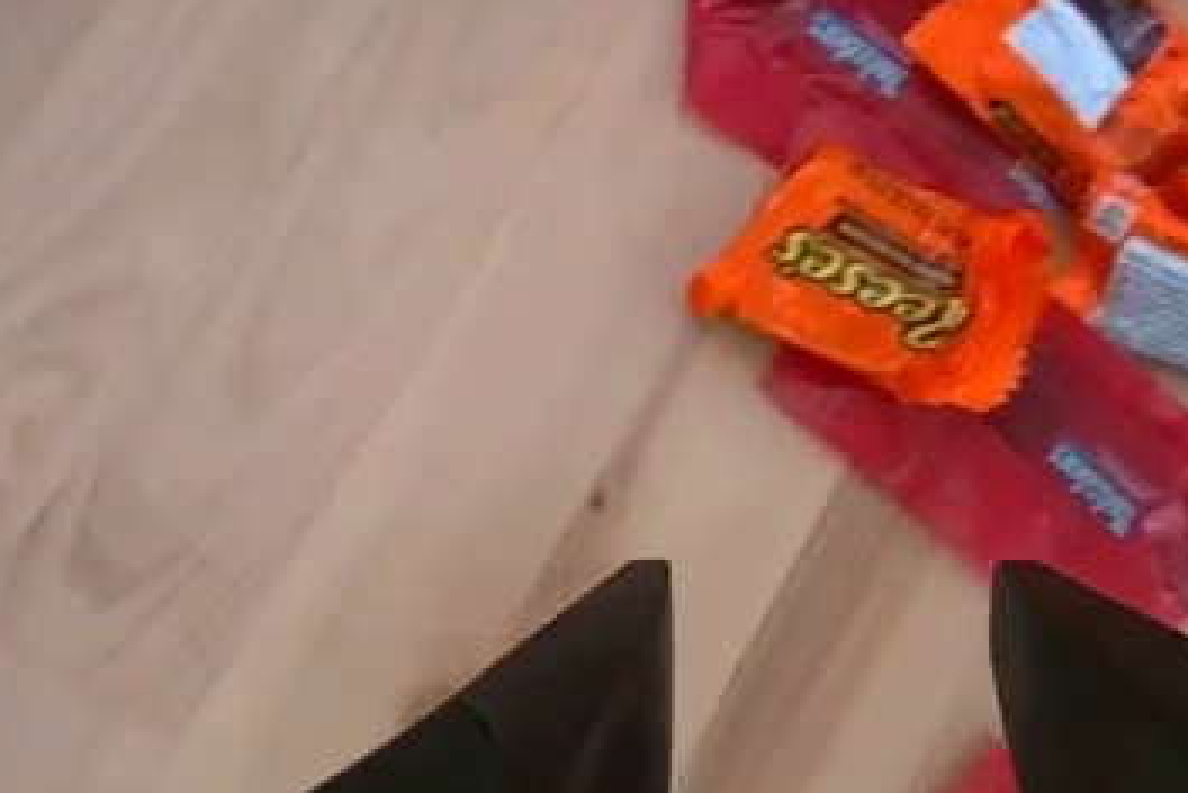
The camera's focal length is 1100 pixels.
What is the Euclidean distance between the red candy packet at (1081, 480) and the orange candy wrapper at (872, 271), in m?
It's about 0.068 metres.
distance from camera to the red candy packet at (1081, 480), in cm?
That's 24.8 centimetres.
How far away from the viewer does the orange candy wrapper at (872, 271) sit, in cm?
The orange candy wrapper at (872, 271) sits about 23.7 centimetres away.
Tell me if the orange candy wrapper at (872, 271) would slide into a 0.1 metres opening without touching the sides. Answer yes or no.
Yes.
